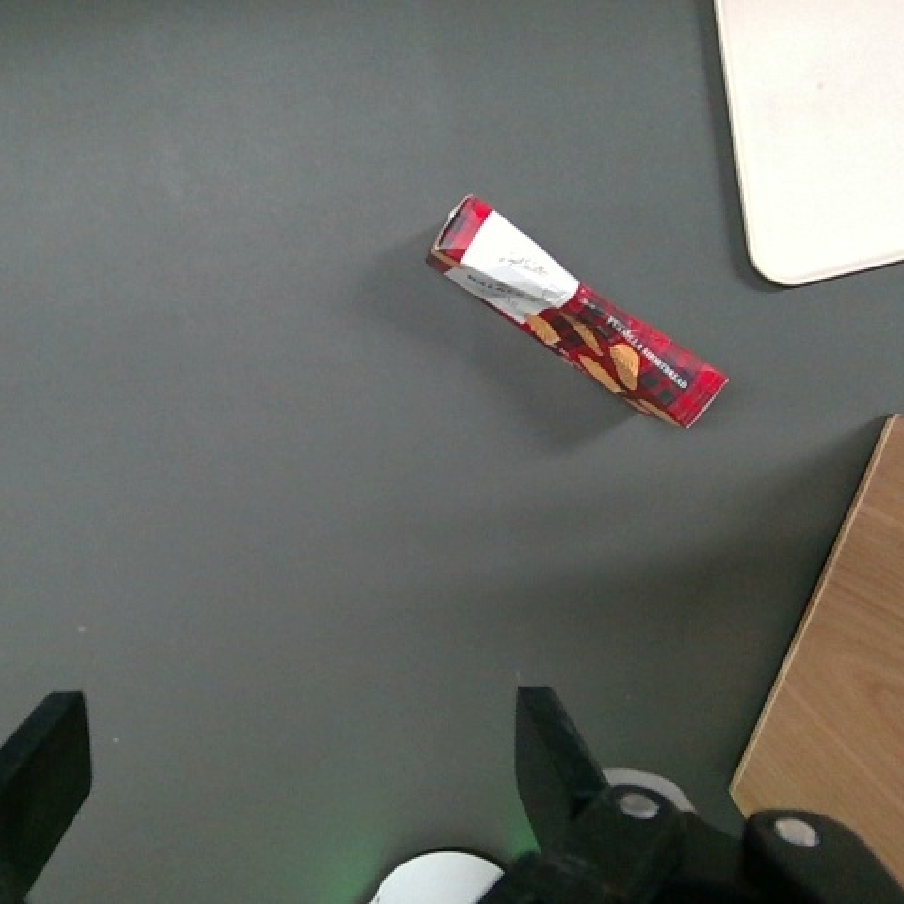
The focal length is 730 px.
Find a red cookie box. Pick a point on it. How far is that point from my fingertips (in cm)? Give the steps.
Where the fingertips would meet: pixel (295, 695), depth ≈ 16.3 cm
Red cookie box: pixel (577, 313), depth ≈ 50.4 cm
Forward = object depth − fingertip depth = 50.4 − 16.3 = 34.1 cm
Right of the fingertips ≈ 16.9 cm
Down from the fingertips ≈ -15.5 cm
Straight-line distance = √(forward² + right² + down²) = √(34.1² + 16.9² + (-15.5)²) = 41.1 cm
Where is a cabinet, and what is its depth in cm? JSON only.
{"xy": [863, 660], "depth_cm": 52.4}
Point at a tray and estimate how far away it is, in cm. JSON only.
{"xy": [844, 132], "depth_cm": 53.2}
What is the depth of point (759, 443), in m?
0.583
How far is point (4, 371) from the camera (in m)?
0.609
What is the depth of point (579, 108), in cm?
54.1
